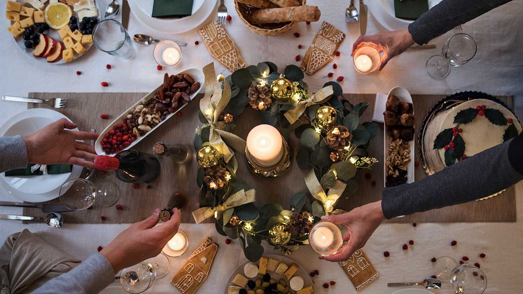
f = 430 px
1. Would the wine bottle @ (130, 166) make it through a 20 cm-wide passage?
Yep
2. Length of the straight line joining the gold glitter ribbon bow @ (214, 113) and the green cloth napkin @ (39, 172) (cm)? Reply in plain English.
The distance of the gold glitter ribbon bow @ (214, 113) from the green cloth napkin @ (39, 172) is about 53.5 cm.
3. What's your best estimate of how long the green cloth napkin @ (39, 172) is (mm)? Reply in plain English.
Judging from the image, the green cloth napkin @ (39, 172) is about 184 mm long.
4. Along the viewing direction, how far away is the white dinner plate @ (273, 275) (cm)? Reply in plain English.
The depth of the white dinner plate @ (273, 275) is 116.2 cm.
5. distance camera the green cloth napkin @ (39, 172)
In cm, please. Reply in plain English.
The range from the camera to the green cloth napkin @ (39, 172) is 117.7 cm.
